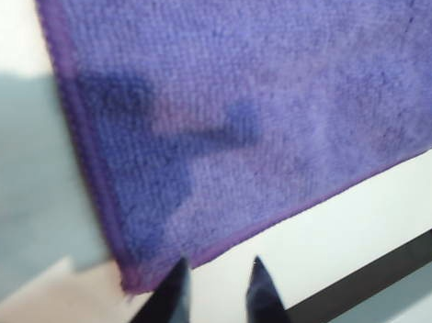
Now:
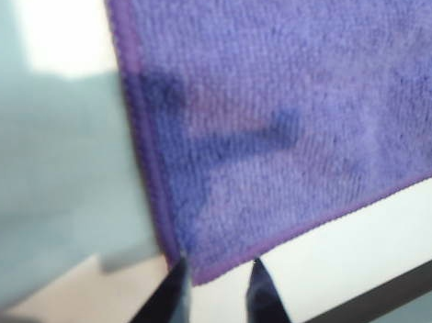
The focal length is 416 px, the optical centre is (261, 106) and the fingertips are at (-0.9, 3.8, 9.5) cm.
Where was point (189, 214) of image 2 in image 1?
[139, 220]
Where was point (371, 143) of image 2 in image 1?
[321, 141]
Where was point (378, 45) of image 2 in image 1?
[320, 45]
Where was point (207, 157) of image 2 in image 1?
[154, 161]
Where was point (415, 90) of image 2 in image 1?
[361, 87]
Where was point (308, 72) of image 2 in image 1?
[251, 73]
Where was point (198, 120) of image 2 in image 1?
[142, 125]
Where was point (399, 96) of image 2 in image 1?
[346, 94]
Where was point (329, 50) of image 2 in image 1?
[272, 51]
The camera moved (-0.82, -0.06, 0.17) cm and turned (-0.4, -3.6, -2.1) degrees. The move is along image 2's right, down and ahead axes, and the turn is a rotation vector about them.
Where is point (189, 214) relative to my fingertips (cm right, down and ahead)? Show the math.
Match in image 1: (139, 220)
Lens distortion: small
Corrected for the turn = (139, 220) rotated by (0.4, 3.6, 2.1) degrees = (163, 211)
Disparity in x = 163 - 189 = -26 px
Pixels from centre = 163 - 261 = -98 px
Depth = (focal length × move right - pixels from centre × move ahead) / disparity = (416 × (-0.82) - (-98) × 0.17) / (-26) = (-341.12 - (-16.66)) / (-26) = -324.46 / (-26) = 12.5 cm
Right of the camera = (x - centre x) × depth / focal length = (189 - 261) × 12.5 / 416 = -2.2 cm
Down from the camera = (y - centre y) × depth / focal length = (214 - 106) × 12.5 / 416 = 3.2 cm
From the fingertips = (right, down, depth) - fingertips = (-2.2, 3.2, 12.5) - (-0.9, 3.8, 9.5) = (-1.3, -0.6, 3.0) cm
Between the fingers? no
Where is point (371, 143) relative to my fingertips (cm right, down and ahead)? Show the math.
Match in image 1: (321, 141)
Lens distortion: small
Corrected for the turn = (321, 141) rotated by (0.4, 3.6, 2.1) degrees = (347, 141)
Disparity in x = 347 - 371 = -24 px
Pixels from centre = 347 - 261 = 86 px
Depth = (focal length × move right - pixels from centre × move ahead) / disparity = (416 × (-0.82) - 86 × 0.17) / (-24) = (-341.12 - 14.62) / (-24) = -355.74 / (-24) = 14.8 cm
Right of the camera = (x - centre x) × depth / focal length = (371 - 261) × 14.8 / 416 = 3.9 cm
Down from the camera = (y - centre y) × depth / focal length = (143 - 106) × 14.8 / 416 = 1.3 cm
From the fingertips = (right, down, depth) - fingertips = (3.9, 1.3, 14.8) - (-0.9, 3.8, 9.5) = (4.8, -2.5, 5.3) cm
Between the fingers? no
